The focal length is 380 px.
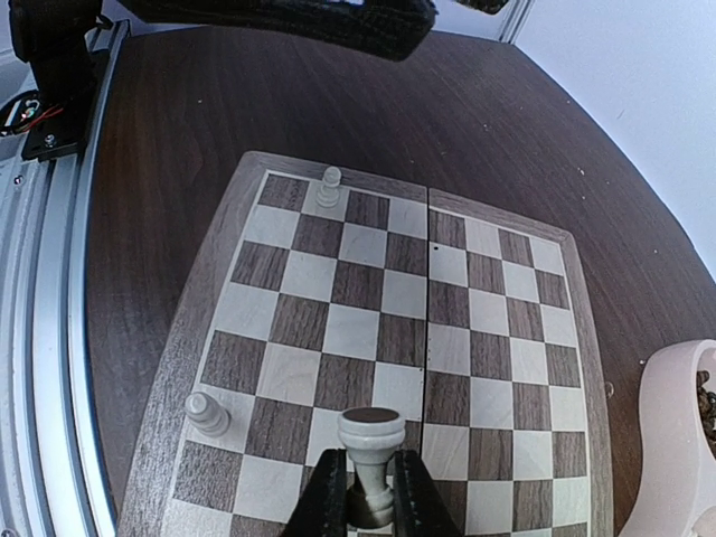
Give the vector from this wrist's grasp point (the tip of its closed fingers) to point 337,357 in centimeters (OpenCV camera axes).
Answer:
(-1.5, -0.5, 10.7)

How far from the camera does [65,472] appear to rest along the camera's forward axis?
0.474 ft

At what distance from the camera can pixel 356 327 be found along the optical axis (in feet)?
0.695

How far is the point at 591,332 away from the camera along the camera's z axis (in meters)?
0.249

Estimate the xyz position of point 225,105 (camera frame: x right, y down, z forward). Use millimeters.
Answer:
(-134, -156, 333)

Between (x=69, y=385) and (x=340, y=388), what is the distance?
16.5 centimetres

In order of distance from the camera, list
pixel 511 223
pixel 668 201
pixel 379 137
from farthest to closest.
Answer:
pixel 668 201
pixel 379 137
pixel 511 223

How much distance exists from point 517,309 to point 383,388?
0.113m

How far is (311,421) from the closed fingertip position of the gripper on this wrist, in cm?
9.3

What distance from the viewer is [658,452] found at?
0.212m

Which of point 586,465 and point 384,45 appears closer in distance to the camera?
point 384,45

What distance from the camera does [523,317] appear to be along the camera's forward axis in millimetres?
242

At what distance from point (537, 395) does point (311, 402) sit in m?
0.139

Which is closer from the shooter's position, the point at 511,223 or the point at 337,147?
the point at 511,223

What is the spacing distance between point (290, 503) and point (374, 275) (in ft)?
0.456

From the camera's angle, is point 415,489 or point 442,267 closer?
point 415,489

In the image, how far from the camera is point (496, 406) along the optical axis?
203 mm

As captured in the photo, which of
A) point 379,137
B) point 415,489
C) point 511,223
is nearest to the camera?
point 415,489

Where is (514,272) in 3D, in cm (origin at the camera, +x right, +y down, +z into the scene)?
(11.0, 0.5, 26.2)

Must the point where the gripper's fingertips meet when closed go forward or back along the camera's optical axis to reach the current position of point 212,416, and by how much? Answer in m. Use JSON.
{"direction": "forward", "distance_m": 0.048}

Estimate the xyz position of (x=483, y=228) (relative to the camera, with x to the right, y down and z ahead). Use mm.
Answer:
(92, -28, 278)

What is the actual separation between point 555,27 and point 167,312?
2.575 ft

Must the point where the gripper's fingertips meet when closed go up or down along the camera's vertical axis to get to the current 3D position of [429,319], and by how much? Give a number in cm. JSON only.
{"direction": "up", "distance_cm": 2.2}

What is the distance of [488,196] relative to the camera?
0.340 m

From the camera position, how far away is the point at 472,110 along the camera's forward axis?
0.426 metres

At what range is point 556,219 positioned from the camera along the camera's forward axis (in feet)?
1.142

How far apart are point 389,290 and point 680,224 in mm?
523
